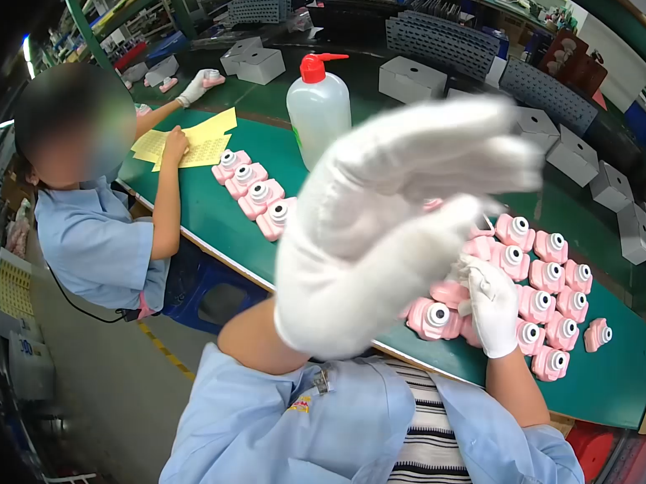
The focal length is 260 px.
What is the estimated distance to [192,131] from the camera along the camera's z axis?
586 mm

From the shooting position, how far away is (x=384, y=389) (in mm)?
225

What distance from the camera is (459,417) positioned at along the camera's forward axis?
0.176 metres

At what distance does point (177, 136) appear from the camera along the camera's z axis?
0.534 metres

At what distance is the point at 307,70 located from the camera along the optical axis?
0.291 m

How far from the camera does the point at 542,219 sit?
1.287 feet

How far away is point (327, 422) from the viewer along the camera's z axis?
0.182m

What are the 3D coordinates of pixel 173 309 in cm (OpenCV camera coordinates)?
(-49.9, 21.1, 71.8)

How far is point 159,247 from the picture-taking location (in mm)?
422

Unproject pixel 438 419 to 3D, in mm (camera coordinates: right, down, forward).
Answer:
(106, 173, 184)

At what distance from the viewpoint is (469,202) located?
58 mm
